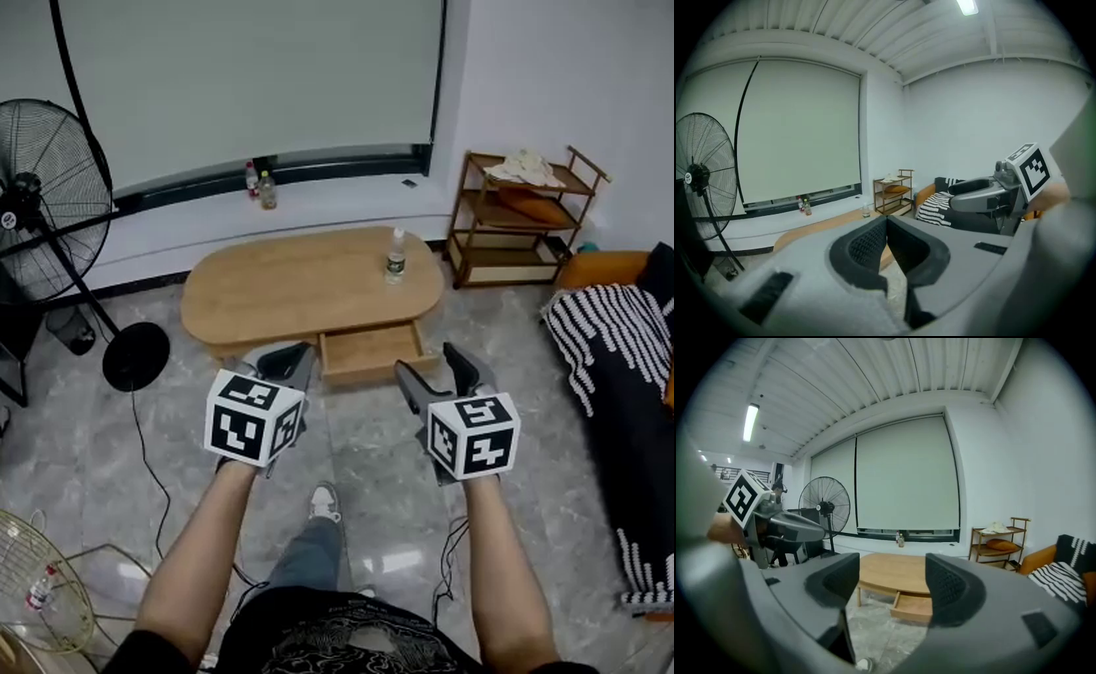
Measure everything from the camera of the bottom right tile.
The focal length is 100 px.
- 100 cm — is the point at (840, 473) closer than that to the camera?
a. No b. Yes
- a
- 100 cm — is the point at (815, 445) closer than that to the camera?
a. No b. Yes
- a
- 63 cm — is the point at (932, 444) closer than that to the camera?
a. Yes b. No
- b
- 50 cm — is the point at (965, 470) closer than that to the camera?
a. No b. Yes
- a
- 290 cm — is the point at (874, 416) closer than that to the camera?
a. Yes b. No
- a
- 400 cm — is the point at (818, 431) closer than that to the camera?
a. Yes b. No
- a
